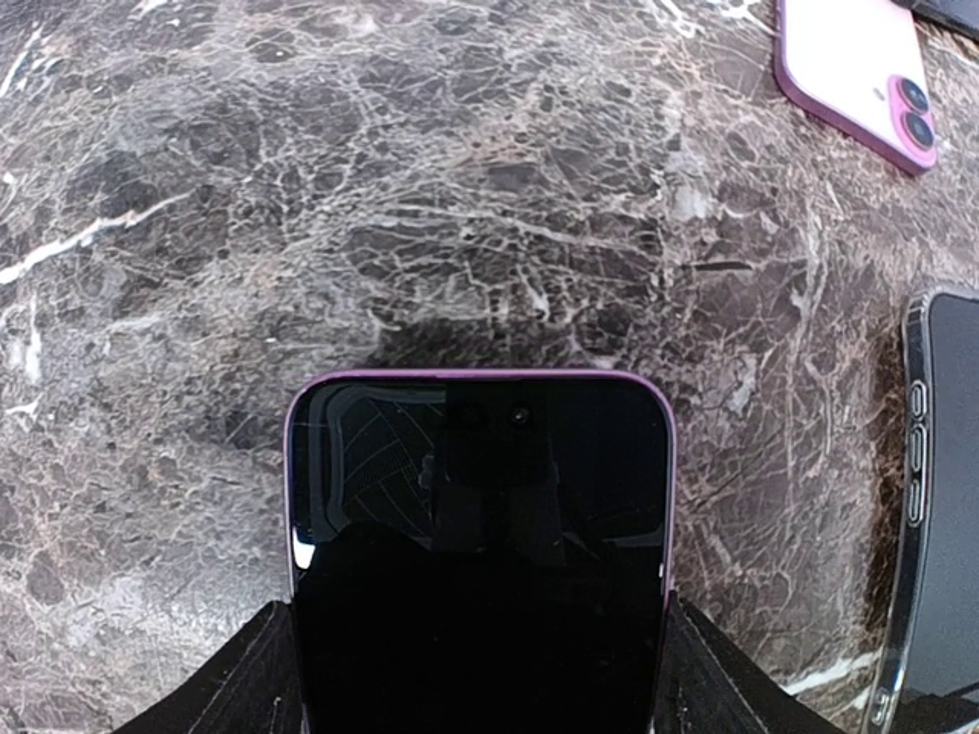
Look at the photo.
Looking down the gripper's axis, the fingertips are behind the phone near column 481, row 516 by 0.7 cm.
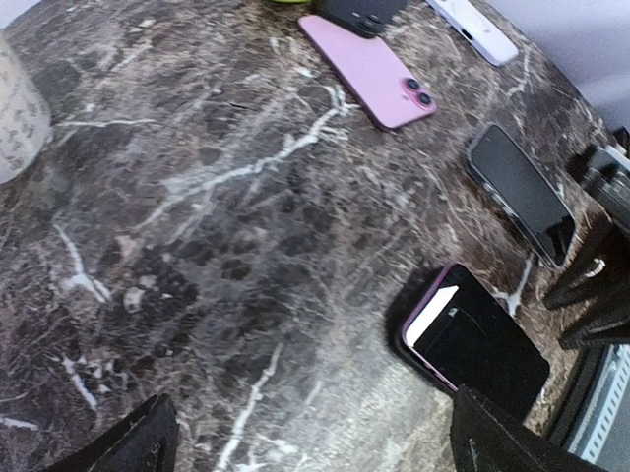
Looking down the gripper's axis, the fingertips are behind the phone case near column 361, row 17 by 28.8 cm.
